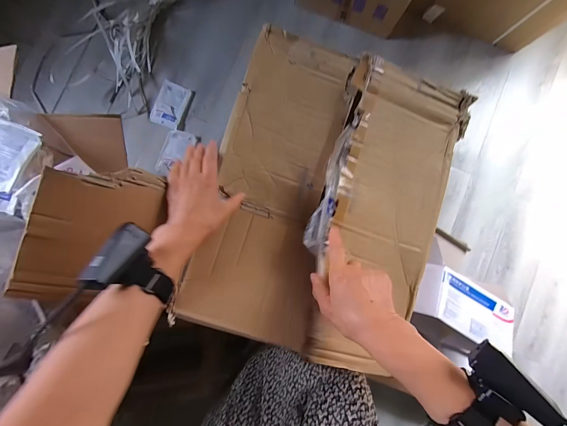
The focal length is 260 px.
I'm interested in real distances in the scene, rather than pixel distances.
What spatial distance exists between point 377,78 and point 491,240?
90.7cm

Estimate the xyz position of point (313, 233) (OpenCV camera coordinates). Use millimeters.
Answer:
(50, 33, 432)

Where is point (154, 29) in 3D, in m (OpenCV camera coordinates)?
(-0.542, -0.768, 1.096)

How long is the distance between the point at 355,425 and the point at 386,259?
0.970 feet

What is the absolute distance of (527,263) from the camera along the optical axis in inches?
38.98

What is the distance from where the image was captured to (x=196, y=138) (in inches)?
43.47

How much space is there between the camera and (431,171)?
1.584ft

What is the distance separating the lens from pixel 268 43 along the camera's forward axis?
0.476 m

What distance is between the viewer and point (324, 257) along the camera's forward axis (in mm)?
409

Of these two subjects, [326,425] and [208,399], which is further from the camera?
[208,399]

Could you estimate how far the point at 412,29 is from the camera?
103.4 centimetres

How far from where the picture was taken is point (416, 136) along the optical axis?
486 millimetres

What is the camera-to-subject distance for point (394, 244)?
0.476 m

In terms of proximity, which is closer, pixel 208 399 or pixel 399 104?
pixel 399 104

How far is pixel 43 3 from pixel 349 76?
143.6 cm

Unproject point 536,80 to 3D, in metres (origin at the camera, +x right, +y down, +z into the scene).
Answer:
(0.990, -0.517, 1.024)

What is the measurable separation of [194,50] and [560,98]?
59.69 inches

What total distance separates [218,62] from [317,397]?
3.960 feet

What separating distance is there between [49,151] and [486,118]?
1.403 metres

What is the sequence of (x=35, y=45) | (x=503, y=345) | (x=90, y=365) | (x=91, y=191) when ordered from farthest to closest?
(x=35, y=45)
(x=503, y=345)
(x=91, y=191)
(x=90, y=365)

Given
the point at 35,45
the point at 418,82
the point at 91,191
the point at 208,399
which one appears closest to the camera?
the point at 91,191

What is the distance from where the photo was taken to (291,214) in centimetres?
49.5

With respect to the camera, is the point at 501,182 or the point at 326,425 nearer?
the point at 326,425
